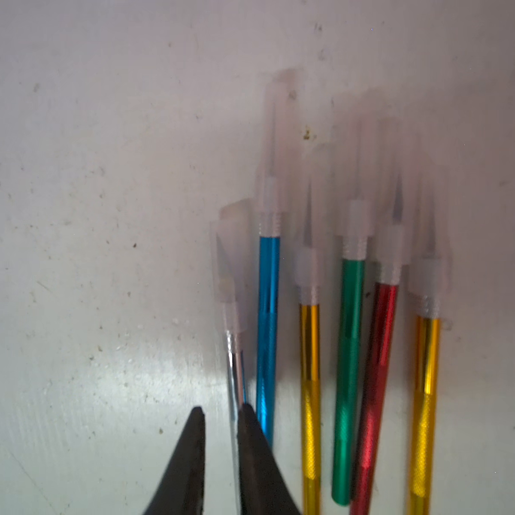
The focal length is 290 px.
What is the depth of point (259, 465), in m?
0.069
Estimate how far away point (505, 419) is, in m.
0.111
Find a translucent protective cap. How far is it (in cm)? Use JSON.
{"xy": [231, 240], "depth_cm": 11.8}
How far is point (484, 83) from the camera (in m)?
0.099
